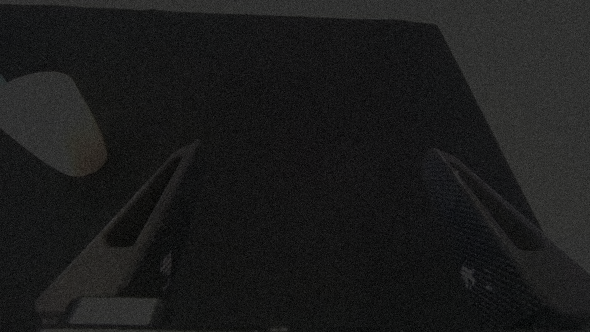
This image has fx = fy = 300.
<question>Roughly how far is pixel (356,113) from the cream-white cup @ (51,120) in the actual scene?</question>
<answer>36.1 cm.</answer>
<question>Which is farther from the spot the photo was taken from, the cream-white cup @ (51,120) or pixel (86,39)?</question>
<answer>Pixel (86,39).</answer>
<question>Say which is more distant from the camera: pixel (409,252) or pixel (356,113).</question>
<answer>Pixel (356,113).</answer>
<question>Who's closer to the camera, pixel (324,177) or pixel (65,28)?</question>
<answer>Pixel (324,177).</answer>
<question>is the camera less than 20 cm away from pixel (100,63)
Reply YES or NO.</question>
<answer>NO.</answer>
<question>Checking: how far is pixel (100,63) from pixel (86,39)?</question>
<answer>9.0 cm.</answer>
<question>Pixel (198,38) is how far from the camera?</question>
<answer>55.7 cm.</answer>
